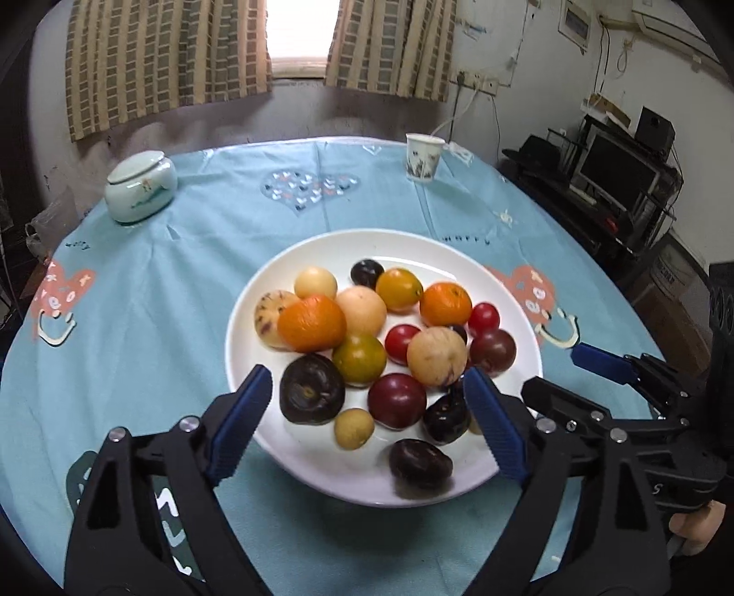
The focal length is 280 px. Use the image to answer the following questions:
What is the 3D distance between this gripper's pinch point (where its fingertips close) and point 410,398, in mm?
57

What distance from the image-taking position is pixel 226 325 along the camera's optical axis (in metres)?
0.231

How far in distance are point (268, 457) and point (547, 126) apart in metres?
1.700

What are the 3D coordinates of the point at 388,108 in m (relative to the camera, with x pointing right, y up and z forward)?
(0.087, 0.733, 0.963)

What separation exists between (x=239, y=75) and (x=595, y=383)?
1121 millimetres

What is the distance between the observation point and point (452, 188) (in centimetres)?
48.3

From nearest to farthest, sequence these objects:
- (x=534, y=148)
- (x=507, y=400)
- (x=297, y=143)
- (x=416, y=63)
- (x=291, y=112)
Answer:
(x=507, y=400) → (x=297, y=143) → (x=416, y=63) → (x=291, y=112) → (x=534, y=148)

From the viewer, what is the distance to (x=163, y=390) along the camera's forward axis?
176 millimetres

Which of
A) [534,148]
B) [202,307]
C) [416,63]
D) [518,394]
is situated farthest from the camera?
[534,148]

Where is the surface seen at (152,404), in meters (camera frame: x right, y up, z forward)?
(-0.173, -0.092, 0.165)

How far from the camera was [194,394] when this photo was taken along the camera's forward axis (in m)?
0.181

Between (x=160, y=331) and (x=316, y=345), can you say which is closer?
(x=316, y=345)

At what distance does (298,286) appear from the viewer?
22.6 centimetres

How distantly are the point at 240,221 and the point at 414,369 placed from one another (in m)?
0.300

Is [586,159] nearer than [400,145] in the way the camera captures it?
No

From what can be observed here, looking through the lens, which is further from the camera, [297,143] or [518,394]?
[297,143]

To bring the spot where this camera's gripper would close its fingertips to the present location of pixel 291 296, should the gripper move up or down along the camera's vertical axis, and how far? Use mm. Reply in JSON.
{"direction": "up", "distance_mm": 31}

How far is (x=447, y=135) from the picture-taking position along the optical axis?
1071 mm

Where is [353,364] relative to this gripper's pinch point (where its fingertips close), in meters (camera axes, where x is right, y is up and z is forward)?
(-0.009, -0.013, 0.051)

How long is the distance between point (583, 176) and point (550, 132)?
299 mm

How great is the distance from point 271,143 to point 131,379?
1.853 ft

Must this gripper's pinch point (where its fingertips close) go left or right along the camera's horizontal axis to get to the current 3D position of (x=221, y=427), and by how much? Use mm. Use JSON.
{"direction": "left", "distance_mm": 43}

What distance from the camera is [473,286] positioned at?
27.7 centimetres

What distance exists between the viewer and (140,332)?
0.676 ft

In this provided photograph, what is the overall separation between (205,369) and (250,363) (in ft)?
0.155

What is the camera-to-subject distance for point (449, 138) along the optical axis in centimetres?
108.2

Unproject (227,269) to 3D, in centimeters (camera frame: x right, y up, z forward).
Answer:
(-15.1, 2.3, 27.9)
